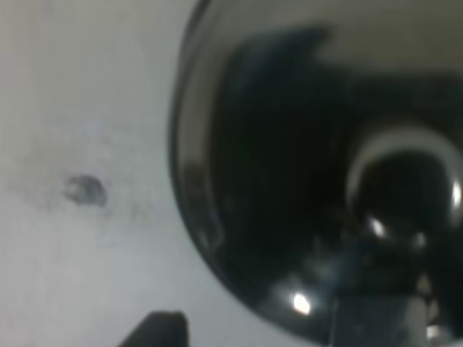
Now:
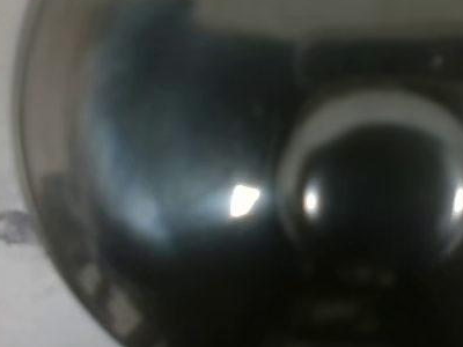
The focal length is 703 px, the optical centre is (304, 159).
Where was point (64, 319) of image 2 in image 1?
[121, 272]
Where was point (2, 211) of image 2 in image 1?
[74, 176]
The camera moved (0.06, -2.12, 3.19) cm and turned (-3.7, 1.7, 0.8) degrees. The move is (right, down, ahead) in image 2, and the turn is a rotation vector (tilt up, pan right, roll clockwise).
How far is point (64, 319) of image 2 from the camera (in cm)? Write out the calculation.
In image 1: (121, 272)
Lens distortion: small
With the camera's turn undone = (121, 272) rotated by (3.7, -1.7, -0.8) degrees = (101, 229)
Disparity in y = 229 − 319 = -90 px
Pixels from centre = 229 − 159 = 70 px
Depth = (focal length × move down − pixels from centre × move ahead) / disparity = (703 × (-2.12) − 70 × 3.19) / (-90) = (-1490.36 − 223.3) / (-90) = -1713.66 / (-90) = 19.0 cm
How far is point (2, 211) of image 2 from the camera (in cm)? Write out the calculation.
In image 1: (74, 176)
Lens distortion: small
With the camera's turn undone = (74, 176) rotated by (3.7, -1.7, -0.8) degrees = (51, 134)
Disparity in y = 134 − 211 = -77 px
Pixels from centre = 134 − 159 = -25 px
Depth = (focal length × move down − pixels from centre × move ahead) / disparity = (703 × (-2.12) − (-25) × 3.19) / (-77) = (-1490.36 − (-79.75)) / (-77) = -1410.61 / (-77) = 18.3 cm
